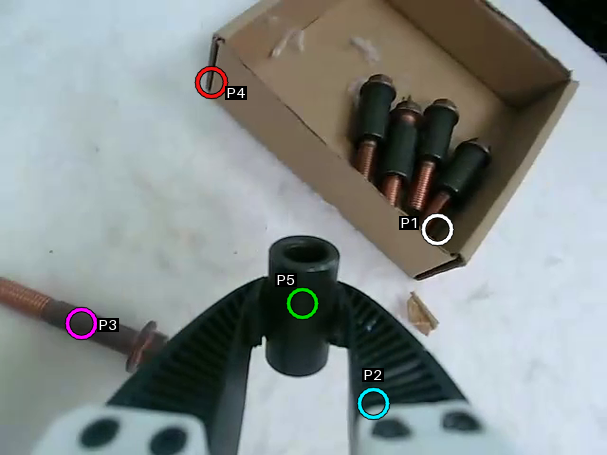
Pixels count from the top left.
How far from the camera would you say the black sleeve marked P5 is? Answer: 0.118 m.
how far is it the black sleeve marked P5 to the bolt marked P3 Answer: 0.109 m.
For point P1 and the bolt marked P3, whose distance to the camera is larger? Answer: Point P1.
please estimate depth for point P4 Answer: 0.240 m.
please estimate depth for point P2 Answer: 0.084 m.
